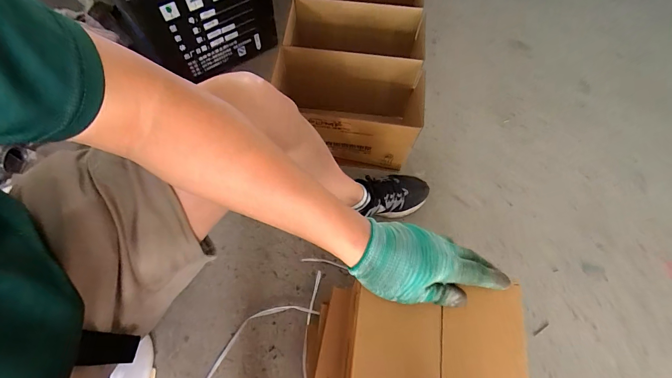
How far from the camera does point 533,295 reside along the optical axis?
0.762m

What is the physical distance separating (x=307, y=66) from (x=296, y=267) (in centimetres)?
49.6

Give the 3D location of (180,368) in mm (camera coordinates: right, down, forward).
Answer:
(-319, 369, 661)

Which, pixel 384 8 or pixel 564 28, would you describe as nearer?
pixel 384 8

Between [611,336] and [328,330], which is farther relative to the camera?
[611,336]

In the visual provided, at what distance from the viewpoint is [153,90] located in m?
0.278

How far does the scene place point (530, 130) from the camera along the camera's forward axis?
964mm

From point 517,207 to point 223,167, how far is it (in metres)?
0.816

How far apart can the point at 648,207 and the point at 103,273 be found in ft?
3.811

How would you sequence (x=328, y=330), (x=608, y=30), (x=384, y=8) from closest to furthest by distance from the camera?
(x=328, y=330) < (x=384, y=8) < (x=608, y=30)

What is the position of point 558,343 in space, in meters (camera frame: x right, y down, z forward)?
(0.492, 0.342, 0.711)

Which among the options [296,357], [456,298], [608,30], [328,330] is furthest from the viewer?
[608,30]

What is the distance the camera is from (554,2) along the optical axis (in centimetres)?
114.9

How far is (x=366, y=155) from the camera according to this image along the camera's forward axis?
810 mm

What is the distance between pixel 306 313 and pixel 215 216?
0.387 meters

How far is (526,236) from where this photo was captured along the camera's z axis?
0.825 m

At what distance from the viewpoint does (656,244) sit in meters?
0.805

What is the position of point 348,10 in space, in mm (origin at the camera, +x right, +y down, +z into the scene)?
(34, -468, 843)

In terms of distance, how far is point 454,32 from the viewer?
111.5cm

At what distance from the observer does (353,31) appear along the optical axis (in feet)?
3.092

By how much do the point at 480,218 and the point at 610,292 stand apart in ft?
1.091

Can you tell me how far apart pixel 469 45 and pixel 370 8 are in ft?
1.508
